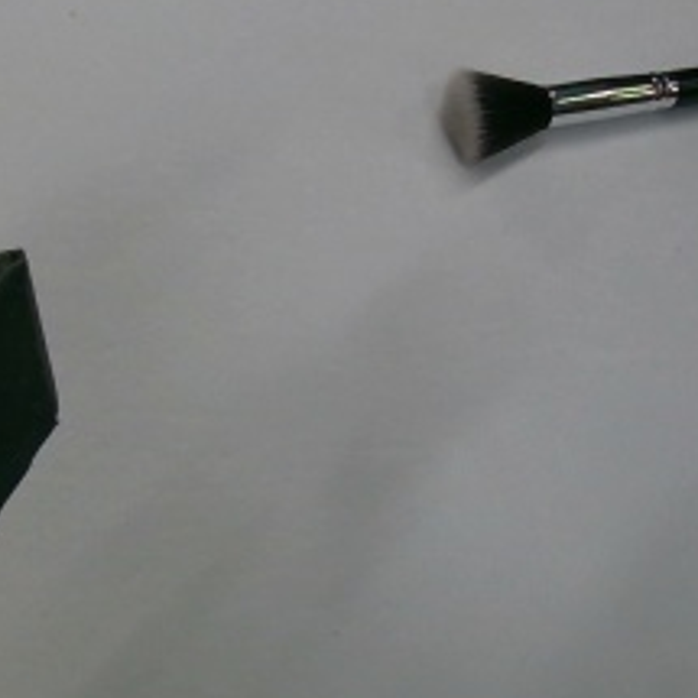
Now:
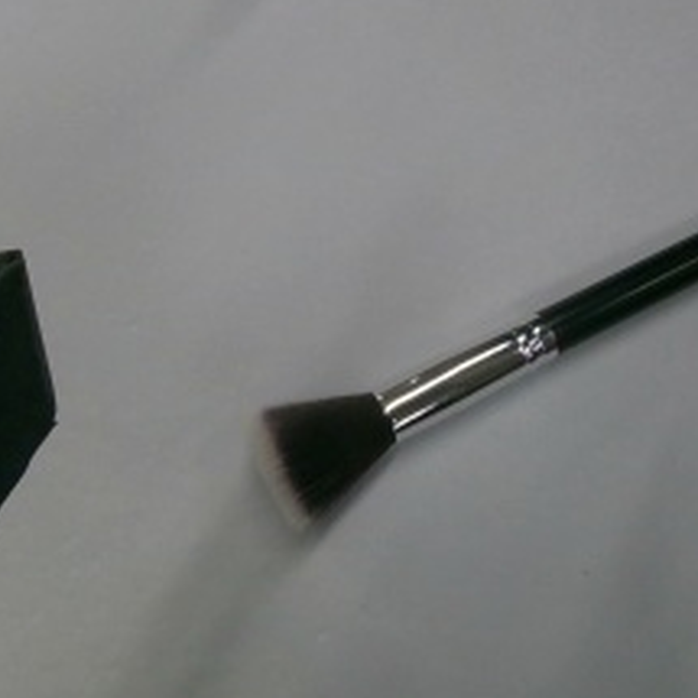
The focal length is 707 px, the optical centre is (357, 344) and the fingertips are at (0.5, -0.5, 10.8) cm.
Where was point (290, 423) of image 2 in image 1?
[487, 85]
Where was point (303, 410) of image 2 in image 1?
[499, 82]
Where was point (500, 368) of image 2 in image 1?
[631, 98]
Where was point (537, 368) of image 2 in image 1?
[656, 114]
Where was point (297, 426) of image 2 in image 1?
[493, 91]
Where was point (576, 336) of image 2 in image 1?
[689, 96]
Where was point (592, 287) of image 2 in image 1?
out of view
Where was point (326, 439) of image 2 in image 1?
[510, 108]
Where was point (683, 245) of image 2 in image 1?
out of view
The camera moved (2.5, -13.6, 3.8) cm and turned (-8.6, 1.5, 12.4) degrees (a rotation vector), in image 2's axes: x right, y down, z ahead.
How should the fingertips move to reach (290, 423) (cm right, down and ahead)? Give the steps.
Match in image 1: (487, 85)
Lens distortion: small
With the camera's turn undone = (487, 85) rotated by (8.6, -1.5, -12.4) degrees = (402, -64)
Disparity in y = -64 − 423 = -487 px
Pixels from centre = -64 − 344 = -408 px
Depth = (focal length × move down − pixels from centre × move ahead) / disparity = (707 × (-13.6) − (-408) × 3.8) / (-487) = (-9615.2 − (-1550.4)) / (-487) = -8064.8 / (-487) = 16.6 cm
Right of the camera = (x − centre x) × depth / focal length = (290 − 357) × 16.6 / 707 = -1.6 cm
Down from the camera = (y − centre y) × depth / focal length = (423 − 344) × 16.6 / 707 = 1.9 cm
Offset = (right, down, depth) − fingertips = (-1.6, 1.9, 16.6) − (0.5, -0.5, 10.8) = (-2.1, 2.4, 5.8) cm
Is that point where the fingertips would close? no
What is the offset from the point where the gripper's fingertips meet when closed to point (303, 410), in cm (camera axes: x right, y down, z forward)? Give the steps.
Match in image 1: (499, 82)
Lens distortion: small
With the camera's turn undone = (499, 82) rotated by (8.6, -1.5, -12.4) degrees = (414, -70)
Disparity in y = -70 − 410 = -480 px
Pixels from centre = -70 − 344 = -414 px
Depth = (focal length × move down − pixels from centre × move ahead) / disparity = (707 × (-13.6) − (-414) × 3.8) / (-480) = (-9615.2 − (-1573.2)) / (-480) = -8042 / (-480) = 16.8 cm
Right of the camera = (x − centre x) × depth / focal length = (303 − 357) × 16.8 / 707 = -1.3 cm
Down from the camera = (y − centre y) × depth / focal length = (410 − 344) × 16.8 / 707 = 1.6 cm
Offset = (right, down, depth) − fingertips = (-1.3, 1.6, 16.8) − (0.5, -0.5, 10.8) = (-1.8, 2.1, 6.0) cm
Is that point where the fingertips would close? no
